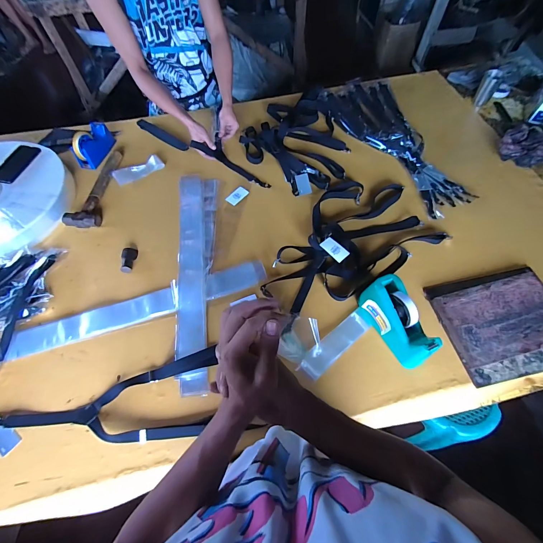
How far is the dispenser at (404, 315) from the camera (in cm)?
66.3
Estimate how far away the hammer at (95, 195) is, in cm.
93.3
